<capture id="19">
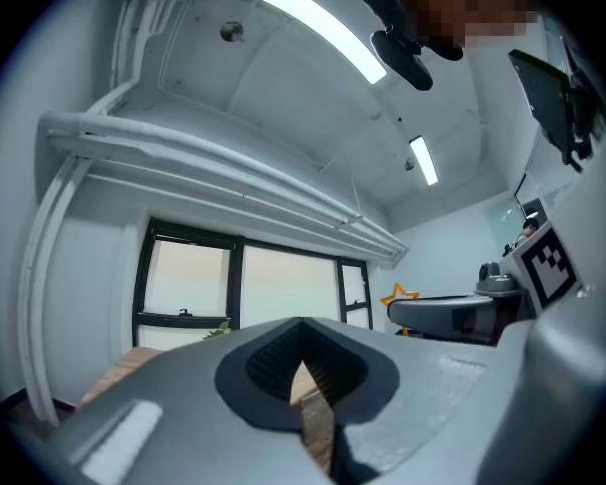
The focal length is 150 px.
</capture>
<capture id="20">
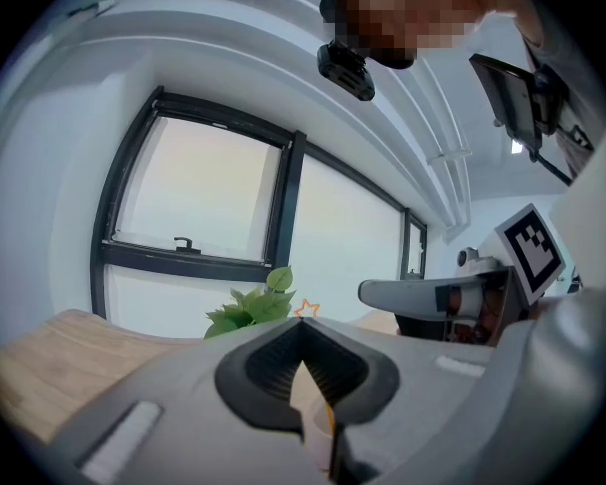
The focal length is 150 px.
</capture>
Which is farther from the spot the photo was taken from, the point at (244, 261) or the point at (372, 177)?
the point at (372, 177)
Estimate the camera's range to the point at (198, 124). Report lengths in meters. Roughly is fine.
around 0.6 meters
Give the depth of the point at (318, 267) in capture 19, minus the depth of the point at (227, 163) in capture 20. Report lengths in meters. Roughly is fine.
1.5 meters
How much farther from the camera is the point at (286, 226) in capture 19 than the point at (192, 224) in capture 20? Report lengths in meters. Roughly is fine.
1.0 meters
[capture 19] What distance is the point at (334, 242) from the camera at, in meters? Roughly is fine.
around 2.1 meters
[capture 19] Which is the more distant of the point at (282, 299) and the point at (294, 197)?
the point at (282, 299)
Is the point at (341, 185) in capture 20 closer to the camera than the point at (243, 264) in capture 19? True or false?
true
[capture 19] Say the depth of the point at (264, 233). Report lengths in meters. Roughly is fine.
around 1.5 meters
